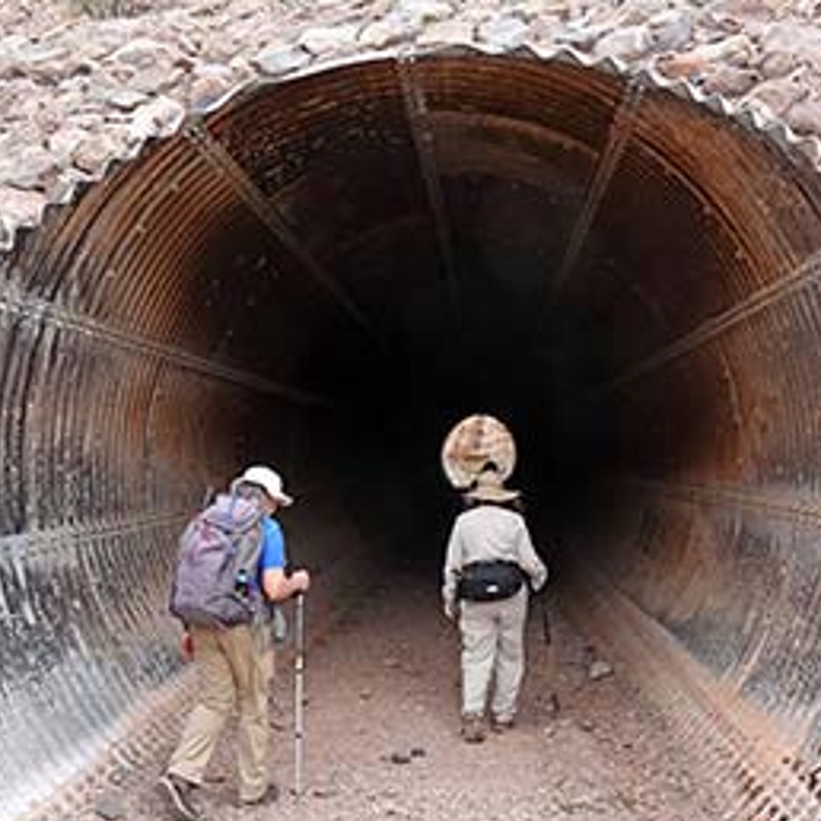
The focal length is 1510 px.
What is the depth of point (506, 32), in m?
10.938
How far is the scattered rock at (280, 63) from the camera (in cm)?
725.0
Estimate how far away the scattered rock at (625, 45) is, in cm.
1053.1
